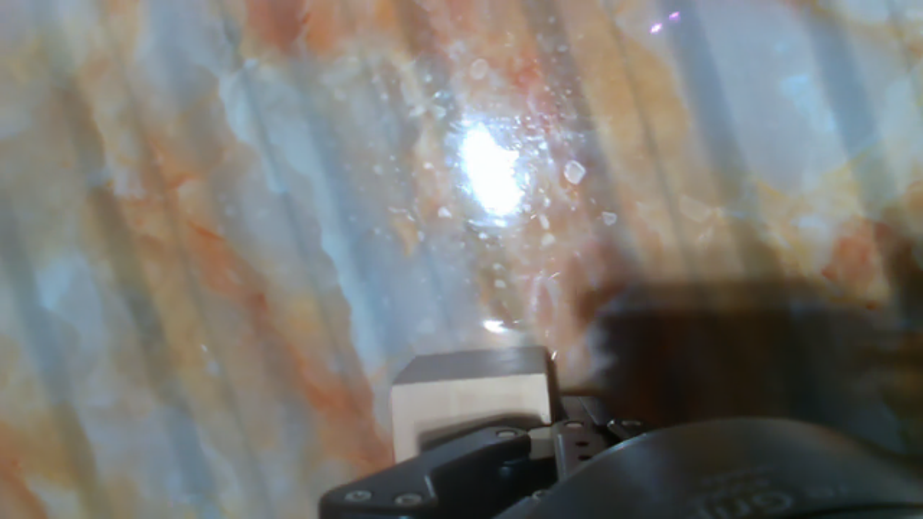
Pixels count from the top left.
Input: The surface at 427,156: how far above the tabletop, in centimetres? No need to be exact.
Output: 0 cm
